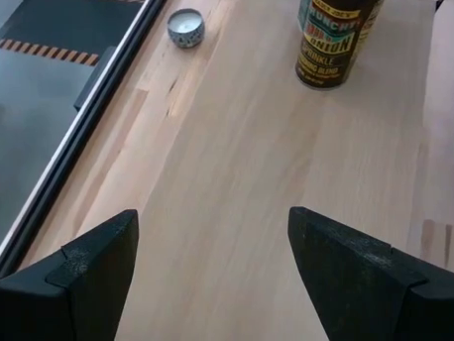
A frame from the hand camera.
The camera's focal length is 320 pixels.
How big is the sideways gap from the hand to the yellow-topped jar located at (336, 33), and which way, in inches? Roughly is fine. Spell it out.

right: four inches

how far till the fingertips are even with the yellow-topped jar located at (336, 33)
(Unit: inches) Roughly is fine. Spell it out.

six inches

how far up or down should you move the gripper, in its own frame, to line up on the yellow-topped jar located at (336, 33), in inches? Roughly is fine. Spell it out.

up: three inches

